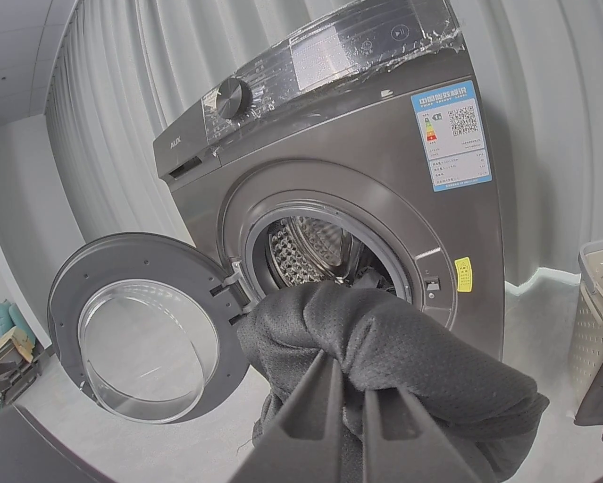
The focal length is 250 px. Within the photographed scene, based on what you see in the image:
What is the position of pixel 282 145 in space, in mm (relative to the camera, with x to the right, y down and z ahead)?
(-28, -129, 319)

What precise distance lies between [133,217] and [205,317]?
68.92 inches

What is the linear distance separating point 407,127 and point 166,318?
53.7 centimetres

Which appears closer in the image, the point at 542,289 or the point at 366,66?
the point at 366,66

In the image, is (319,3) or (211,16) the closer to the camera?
(319,3)

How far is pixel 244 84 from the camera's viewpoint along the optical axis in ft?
0.979

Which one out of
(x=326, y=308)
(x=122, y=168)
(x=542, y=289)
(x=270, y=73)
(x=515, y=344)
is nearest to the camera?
(x=326, y=308)

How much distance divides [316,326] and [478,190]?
248mm

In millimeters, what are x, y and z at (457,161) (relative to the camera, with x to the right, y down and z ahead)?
(165, -84, 218)

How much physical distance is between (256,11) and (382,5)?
0.906 metres

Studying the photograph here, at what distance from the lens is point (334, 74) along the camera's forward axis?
23.2 cm

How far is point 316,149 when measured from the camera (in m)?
0.298

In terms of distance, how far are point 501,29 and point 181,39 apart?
1301mm

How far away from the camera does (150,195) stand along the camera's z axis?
1.537m

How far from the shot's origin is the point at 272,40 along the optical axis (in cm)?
75.5

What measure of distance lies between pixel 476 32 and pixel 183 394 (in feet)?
3.999

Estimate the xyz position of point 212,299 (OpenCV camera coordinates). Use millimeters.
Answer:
(-185, 119, 499)

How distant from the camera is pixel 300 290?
0.327 ft

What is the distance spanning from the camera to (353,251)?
27.85 inches

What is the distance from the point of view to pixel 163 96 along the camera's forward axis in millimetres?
1063

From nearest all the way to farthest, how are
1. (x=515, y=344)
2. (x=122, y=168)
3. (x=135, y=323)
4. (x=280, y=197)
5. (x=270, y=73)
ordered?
(x=270, y=73)
(x=280, y=197)
(x=135, y=323)
(x=515, y=344)
(x=122, y=168)

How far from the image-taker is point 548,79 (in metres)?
0.392

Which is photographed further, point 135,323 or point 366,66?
point 135,323
